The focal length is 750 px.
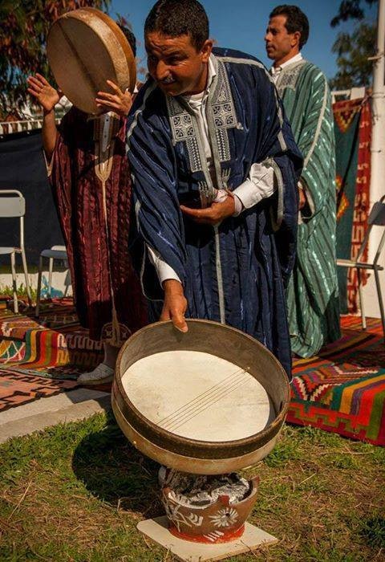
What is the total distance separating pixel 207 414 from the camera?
2.49 m

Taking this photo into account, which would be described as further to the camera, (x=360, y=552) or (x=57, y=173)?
(x=57, y=173)

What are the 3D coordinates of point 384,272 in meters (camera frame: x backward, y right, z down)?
(-7.06, 1.81, -0.08)

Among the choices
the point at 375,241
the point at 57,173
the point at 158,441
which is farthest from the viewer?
the point at 375,241

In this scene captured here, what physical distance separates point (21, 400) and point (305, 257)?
6.72 feet

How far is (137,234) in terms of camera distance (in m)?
3.00

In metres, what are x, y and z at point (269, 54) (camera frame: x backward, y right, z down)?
(-5.04, 0.52, -1.52)

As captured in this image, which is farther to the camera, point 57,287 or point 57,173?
point 57,287

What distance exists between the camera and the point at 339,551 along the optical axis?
2654 mm

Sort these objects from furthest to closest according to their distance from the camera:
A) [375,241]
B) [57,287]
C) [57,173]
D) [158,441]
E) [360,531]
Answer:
[57,287], [375,241], [57,173], [360,531], [158,441]

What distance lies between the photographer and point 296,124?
4.82 metres

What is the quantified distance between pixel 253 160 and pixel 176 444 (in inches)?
51.8

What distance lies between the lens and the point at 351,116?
704 centimetres

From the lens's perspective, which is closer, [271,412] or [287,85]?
[271,412]

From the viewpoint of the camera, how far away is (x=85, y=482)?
3236mm

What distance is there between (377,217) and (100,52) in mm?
2401

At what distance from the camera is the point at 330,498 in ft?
10.2

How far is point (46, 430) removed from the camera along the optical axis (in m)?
3.72

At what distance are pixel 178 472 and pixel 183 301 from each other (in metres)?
0.60

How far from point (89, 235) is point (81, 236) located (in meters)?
0.05

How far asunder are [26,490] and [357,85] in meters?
27.9

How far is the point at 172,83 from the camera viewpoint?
270 centimetres

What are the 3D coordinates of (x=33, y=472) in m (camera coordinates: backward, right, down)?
(-3.28, -0.70, 0.84)
